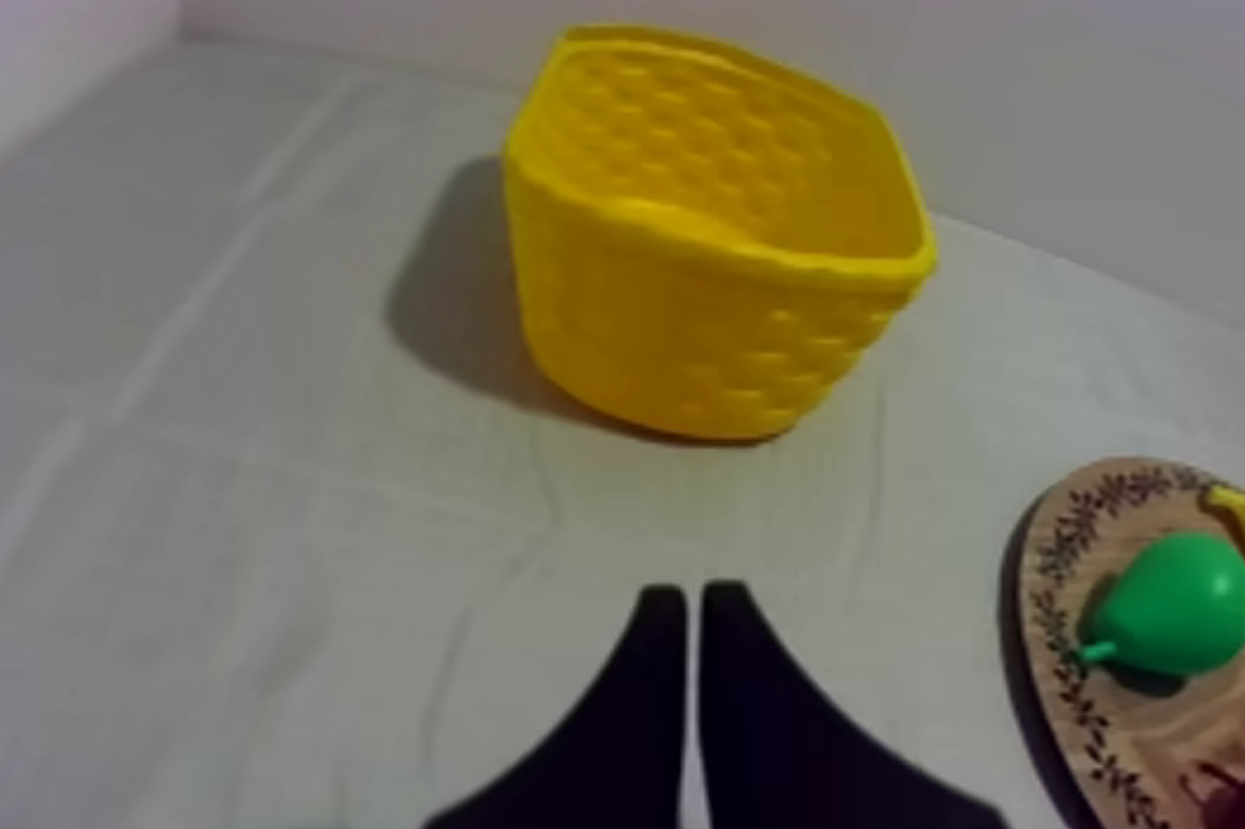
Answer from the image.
Q1. In normalised coordinates running from -1 at the left edge to +1 at the right edge, is the wooden board located at column 1059, row 686's horizontal coordinate negative or positive?
A1. Positive

Q2. If the bare cloth located at column 244, row 473 were slid straight up to the top edge of the photo, would it still be in the left half?
A2. Yes

Q3. Pulling the wooden board located at column 1059, row 686 to centre it in the picture: is the leading edge its right or left side?
A3. Left

